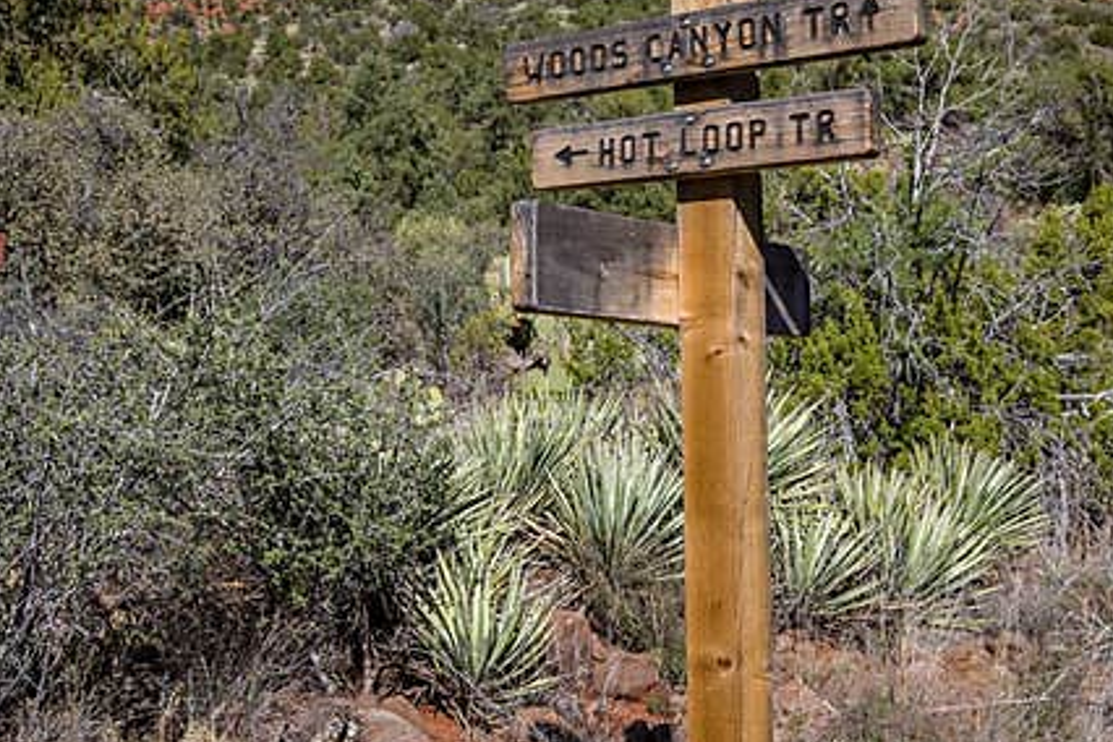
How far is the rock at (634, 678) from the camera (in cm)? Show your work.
Edges: (600, 680), (667, 680)
Actual size ~ 27.1 cm
Size in pixels = 667 - 600 = 67 px
Focal length ~ 1490 px
Depth = focal length * actual size / size in pixels = 1490 * 27.1 / 67 = 602.7 cm
